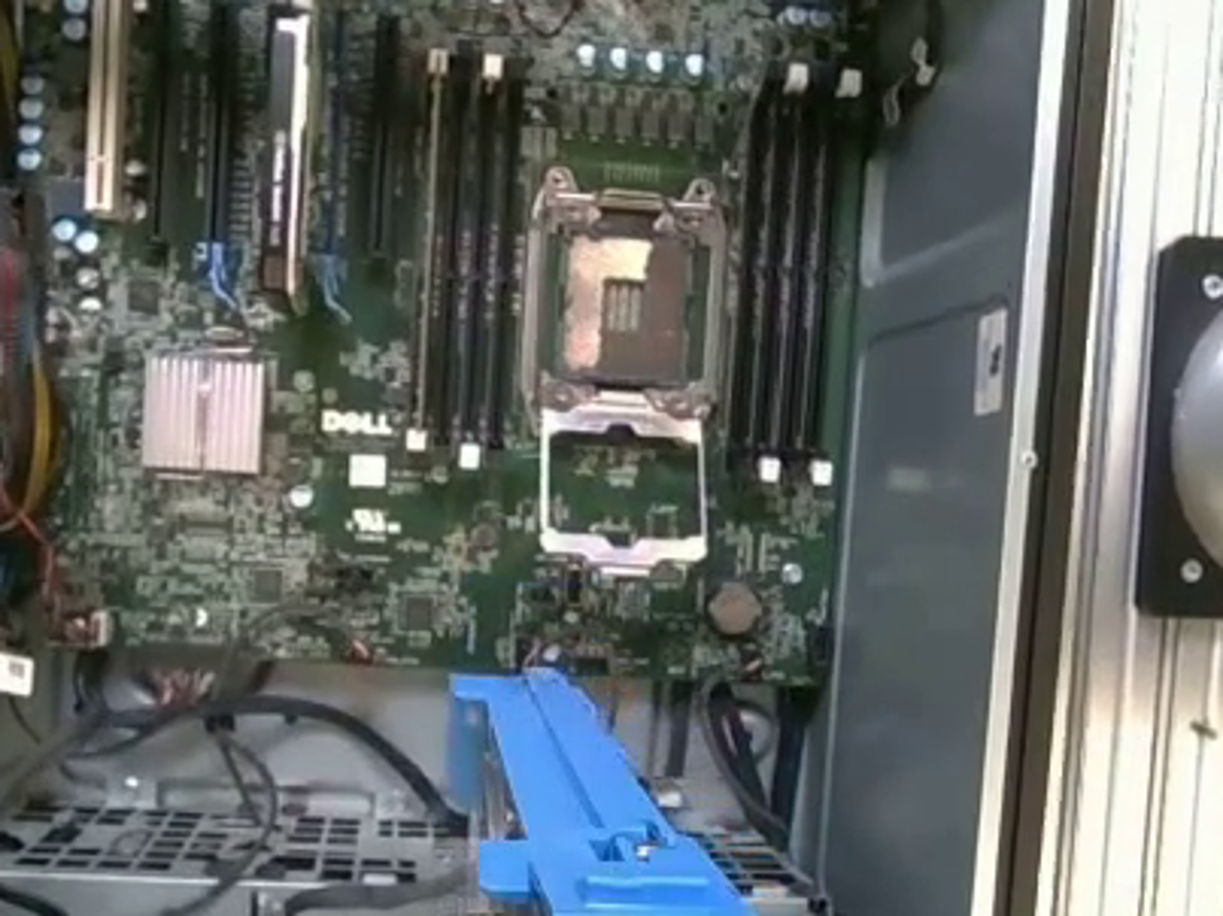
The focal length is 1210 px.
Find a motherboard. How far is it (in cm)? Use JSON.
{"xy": [450, 216], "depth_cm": 46.2}
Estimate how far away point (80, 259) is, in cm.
45.3
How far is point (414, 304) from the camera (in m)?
0.466
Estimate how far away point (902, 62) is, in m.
0.445
